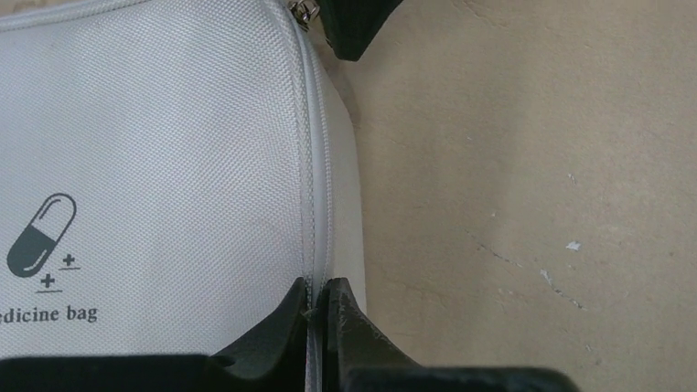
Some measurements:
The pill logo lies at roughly 7.7 in from the camera.
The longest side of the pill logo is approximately 2.0 in.
